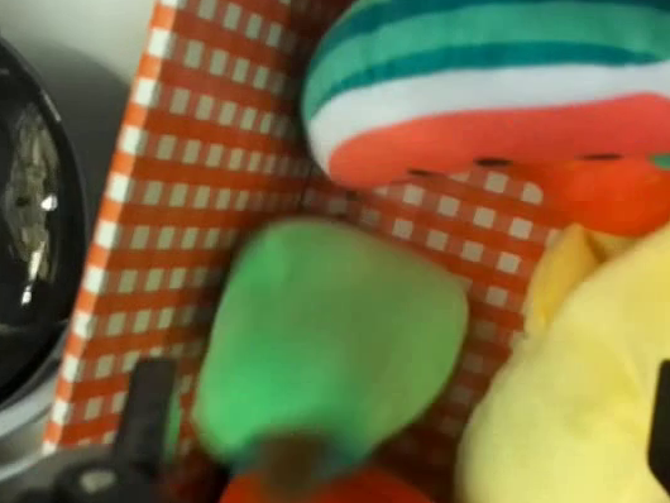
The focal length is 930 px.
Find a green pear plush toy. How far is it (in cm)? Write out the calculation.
Position in the image: (339, 324)
Edge pixels: (275, 495), (373, 236)
Size in pixels = sqrt((373 - 275)**2 + (495 - 236)**2) = 277 px
Real size ~ 6.9 cm
Depth = focal length * real size / size in pixels = 930 * 6.9 / 277 = 23.2 cm
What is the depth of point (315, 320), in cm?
22.3
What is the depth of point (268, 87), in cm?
24.5
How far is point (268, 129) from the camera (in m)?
0.25
